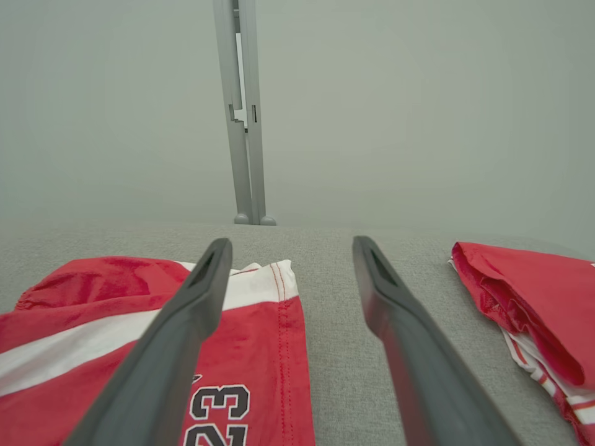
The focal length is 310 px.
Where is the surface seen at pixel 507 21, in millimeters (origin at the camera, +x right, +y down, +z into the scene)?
(373, -357, 542)

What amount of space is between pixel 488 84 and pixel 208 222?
0.69 metres

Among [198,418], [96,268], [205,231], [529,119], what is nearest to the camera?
[198,418]

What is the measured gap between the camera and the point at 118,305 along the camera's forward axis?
21.8cm

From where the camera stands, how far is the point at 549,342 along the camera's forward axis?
227mm

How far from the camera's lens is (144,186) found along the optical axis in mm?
766

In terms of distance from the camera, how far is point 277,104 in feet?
2.10

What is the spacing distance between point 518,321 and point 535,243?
23.7cm

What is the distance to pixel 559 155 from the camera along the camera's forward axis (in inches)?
25.15

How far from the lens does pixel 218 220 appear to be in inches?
31.28

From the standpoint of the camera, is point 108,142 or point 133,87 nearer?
point 133,87

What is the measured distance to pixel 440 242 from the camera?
404mm

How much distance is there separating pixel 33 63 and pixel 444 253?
92.1cm

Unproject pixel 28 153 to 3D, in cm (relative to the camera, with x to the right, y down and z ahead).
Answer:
(-71.3, -18.3, 75.2)

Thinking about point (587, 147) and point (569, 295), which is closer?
point (569, 295)

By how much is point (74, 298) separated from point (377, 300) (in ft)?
0.86

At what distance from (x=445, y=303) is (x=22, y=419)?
33.2cm

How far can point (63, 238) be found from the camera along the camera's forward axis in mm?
404

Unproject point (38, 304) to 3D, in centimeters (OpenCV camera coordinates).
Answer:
(-21.3, 6.7, 23.5)

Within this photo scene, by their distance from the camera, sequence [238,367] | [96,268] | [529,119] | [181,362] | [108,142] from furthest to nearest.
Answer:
1. [108,142]
2. [529,119]
3. [96,268]
4. [238,367]
5. [181,362]

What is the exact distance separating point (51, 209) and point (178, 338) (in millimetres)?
1018

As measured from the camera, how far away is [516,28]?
1.789ft

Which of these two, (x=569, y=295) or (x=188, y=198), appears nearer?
(x=569, y=295)
